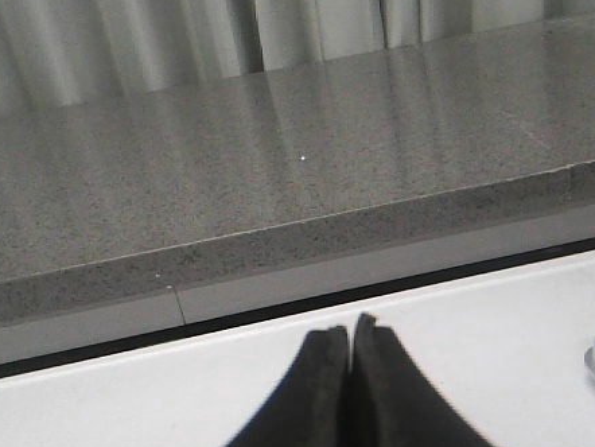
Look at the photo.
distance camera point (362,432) About 0.099 m
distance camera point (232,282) About 0.606 m
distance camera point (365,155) About 0.691 m
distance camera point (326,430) About 0.085 m
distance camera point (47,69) About 1.124 m
